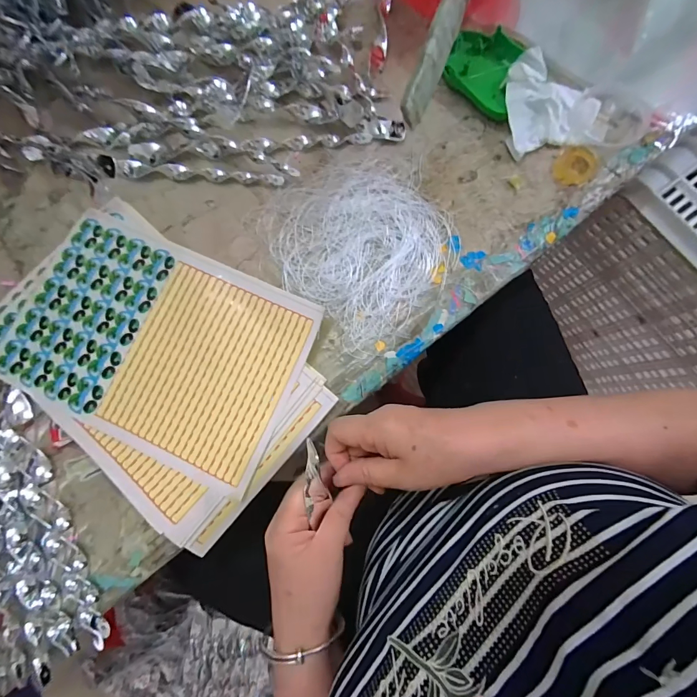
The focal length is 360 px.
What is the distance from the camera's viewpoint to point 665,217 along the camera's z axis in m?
0.453

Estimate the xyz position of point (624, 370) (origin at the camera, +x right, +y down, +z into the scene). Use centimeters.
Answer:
(54.9, 4.1, 71.3)

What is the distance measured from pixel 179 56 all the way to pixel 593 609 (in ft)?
2.136

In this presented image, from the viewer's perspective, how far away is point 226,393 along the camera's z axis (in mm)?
400

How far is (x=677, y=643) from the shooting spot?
147mm

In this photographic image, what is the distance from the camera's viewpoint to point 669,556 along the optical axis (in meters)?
0.167

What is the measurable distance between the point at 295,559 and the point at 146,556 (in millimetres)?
215

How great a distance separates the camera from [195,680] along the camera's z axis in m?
0.710

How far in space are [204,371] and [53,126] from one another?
416 millimetres

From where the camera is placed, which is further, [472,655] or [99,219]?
[99,219]

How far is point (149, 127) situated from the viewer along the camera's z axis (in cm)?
45.0

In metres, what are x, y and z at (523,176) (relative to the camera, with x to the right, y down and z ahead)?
(0.199, -0.197, 0.405)

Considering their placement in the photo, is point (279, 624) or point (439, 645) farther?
point (279, 624)

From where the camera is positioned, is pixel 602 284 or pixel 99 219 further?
pixel 602 284

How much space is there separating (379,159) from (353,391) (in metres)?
0.277

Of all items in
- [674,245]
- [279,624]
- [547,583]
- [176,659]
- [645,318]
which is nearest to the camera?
[547,583]

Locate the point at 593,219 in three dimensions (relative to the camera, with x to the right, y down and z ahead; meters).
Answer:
(0.381, -0.202, 0.554)

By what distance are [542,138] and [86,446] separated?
0.610 m

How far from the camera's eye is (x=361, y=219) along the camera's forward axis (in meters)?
0.413

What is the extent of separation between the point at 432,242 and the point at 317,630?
0.369 meters

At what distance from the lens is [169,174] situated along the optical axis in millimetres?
447

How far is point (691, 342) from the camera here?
53.4 cm

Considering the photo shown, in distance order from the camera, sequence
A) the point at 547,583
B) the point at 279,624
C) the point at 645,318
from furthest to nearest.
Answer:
1. the point at 645,318
2. the point at 279,624
3. the point at 547,583
